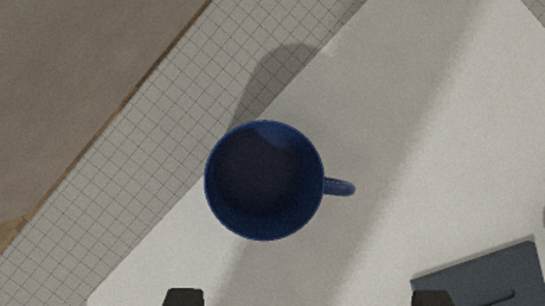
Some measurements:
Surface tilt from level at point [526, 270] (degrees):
0
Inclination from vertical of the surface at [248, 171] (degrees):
90
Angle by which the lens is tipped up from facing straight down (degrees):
4
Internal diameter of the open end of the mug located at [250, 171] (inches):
3.1
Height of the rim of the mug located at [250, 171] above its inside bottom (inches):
3.7
